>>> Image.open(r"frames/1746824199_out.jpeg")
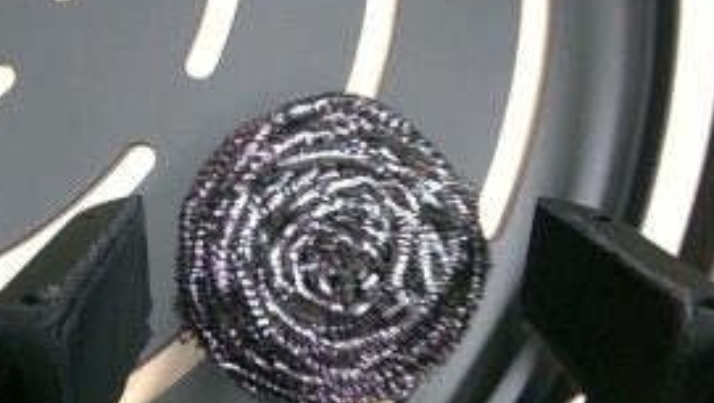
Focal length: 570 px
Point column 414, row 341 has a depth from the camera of 10.1 centimeters.
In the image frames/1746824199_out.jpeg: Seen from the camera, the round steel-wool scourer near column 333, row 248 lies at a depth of 9.8 centimeters.
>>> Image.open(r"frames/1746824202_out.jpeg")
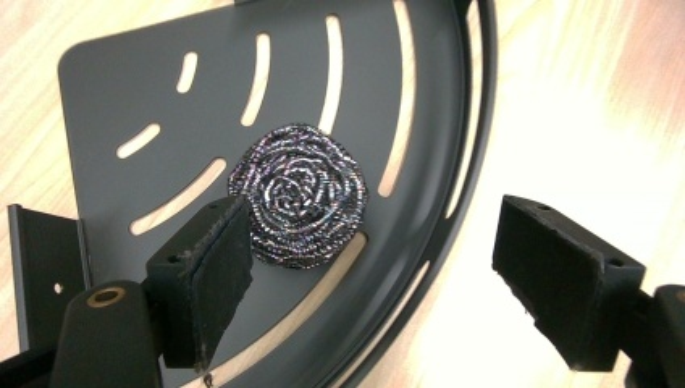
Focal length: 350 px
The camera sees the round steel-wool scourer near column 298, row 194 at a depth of 13.5 centimeters.
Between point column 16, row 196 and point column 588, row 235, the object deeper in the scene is point column 16, row 196.
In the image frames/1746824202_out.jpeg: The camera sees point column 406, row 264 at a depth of 16.9 centimeters.
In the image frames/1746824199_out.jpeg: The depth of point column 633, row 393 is 8.0 centimeters.
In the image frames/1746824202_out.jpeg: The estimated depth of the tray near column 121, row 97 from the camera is 18.9 centimeters.
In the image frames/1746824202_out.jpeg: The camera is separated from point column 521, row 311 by 16.7 centimeters.
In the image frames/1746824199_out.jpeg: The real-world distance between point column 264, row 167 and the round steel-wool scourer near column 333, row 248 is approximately 1.9 centimeters.
